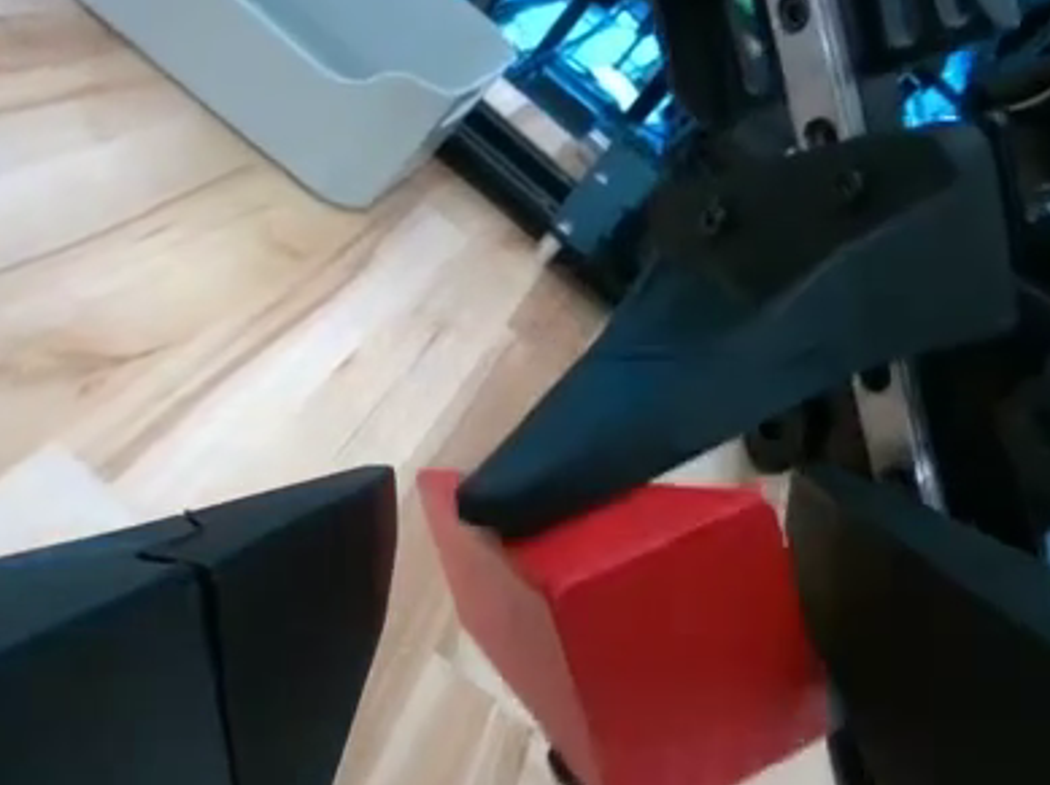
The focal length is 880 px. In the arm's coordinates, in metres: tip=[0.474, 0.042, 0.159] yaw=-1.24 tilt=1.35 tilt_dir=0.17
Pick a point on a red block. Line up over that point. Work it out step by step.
Red block: pixel (651, 627)
Where the gripper would land: (591, 504)
Gap right in the image ≈ 0.001 m
Gap up in the image ≈ -0.022 m
Image right, in the arm's axes = (cos(yaw), sin(yaw)) = (cos(-1.24), sin(-1.24)) = (0.325, -0.946)
Image up, in the arm's axes = (-sin(yaw), cos(yaw)) = (0.946, 0.325)
Move = gap right · image right + gap up · image up = 0.001 · (0.325, -0.946) + (-0.022) · (0.946, 0.325) = (-0.020, -0.008) m
New position = tip + move = (0.474, 0.042) + (-0.020, -0.008) = (0.454, 0.034) m
Length of the move = √((-0.020)² + (-0.008)²) = 0.022 m
Lined up before the move (within 0.02 m)? 0.022 ≥ 0.02, so no
